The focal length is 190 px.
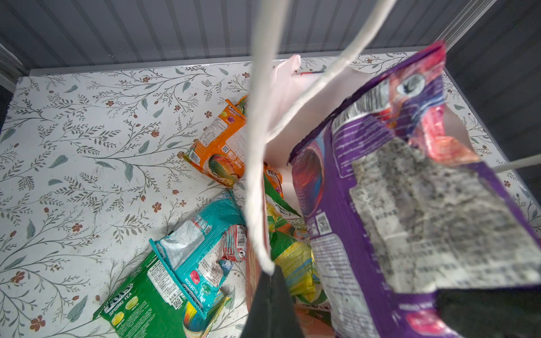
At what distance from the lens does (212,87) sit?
46.6cm

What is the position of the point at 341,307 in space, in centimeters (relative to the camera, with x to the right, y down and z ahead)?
(4.0, 7.3, 10.7)

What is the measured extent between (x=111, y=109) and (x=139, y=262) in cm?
31.2

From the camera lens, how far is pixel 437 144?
0.080m

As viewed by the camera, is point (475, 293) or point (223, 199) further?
point (223, 199)

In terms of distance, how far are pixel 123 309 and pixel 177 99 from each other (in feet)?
1.246

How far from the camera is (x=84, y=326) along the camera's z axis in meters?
0.281

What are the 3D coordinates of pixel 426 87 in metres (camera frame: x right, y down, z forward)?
(0.069, -0.034, 0.084)

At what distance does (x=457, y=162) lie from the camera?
0.074 m

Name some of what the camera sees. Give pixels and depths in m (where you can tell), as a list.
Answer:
- green packet (140,298): 0.276 m
- white cord handle (257,140)

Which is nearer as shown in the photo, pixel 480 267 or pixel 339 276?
pixel 480 267

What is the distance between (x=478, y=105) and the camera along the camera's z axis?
0.583 m

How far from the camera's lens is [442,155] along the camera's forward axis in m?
0.078

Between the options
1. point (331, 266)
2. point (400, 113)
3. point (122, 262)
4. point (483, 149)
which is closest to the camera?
point (400, 113)

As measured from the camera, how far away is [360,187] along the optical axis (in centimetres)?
9.8

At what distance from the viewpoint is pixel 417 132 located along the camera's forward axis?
8.4cm

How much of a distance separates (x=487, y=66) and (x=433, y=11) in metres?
0.217

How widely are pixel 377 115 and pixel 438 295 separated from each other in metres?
0.075
